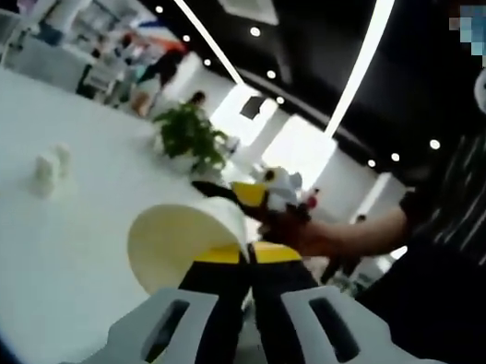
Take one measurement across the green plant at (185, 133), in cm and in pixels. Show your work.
Actual span ~ 36.8 cm
Edge pixels: (164, 112), (220, 168)
Apparent span = sqrt((220 - 164)**2 + (168 - 112)**2) = 79 px
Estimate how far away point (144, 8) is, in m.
3.489
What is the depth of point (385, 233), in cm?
30.6
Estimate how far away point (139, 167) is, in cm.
66.2
